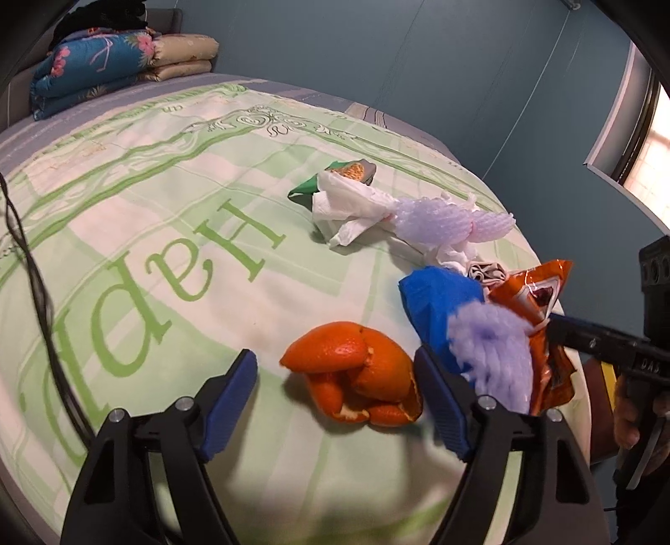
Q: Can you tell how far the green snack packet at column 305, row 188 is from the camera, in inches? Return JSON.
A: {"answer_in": 9.4}
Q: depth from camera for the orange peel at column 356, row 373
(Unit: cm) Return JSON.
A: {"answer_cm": 10.5}
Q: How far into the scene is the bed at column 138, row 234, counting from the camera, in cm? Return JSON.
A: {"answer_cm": 14.7}
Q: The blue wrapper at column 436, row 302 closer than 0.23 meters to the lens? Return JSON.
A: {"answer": true}
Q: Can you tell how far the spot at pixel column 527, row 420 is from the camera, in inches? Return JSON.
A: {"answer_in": 2.4}
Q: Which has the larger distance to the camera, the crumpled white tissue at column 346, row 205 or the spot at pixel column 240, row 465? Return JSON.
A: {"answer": "crumpled white tissue at column 346, row 205"}
